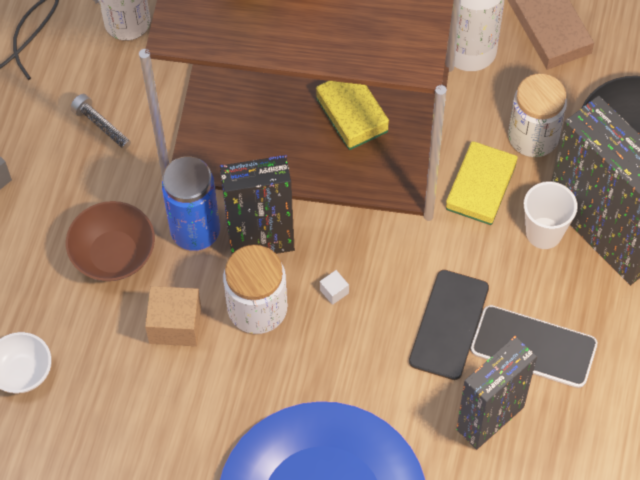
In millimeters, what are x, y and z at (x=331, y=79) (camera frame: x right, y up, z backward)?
(14, 191, -2072)

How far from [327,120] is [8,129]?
44.3cm

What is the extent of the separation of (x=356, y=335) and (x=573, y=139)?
37.9 cm

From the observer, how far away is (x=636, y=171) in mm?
2126

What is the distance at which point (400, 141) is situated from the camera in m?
2.38

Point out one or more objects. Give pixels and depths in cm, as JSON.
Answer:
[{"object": "bowl", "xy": [110, 241], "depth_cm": 232.5}, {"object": "phone", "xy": [449, 324], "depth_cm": 226.0}]

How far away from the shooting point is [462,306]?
2.27m

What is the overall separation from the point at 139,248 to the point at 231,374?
21.9 cm

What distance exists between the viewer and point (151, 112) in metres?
2.19

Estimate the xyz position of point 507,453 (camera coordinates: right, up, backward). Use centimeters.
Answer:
(23.6, -26.9, -218.7)

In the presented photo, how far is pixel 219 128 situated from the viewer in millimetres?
2396

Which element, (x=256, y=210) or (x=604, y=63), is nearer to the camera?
(x=256, y=210)

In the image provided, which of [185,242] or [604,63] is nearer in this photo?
[185,242]

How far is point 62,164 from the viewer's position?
7.825ft

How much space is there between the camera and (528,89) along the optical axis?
7.542 ft

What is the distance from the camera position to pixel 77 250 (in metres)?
2.31

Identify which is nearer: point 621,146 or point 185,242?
point 621,146

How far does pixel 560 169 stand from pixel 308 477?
0.51 meters
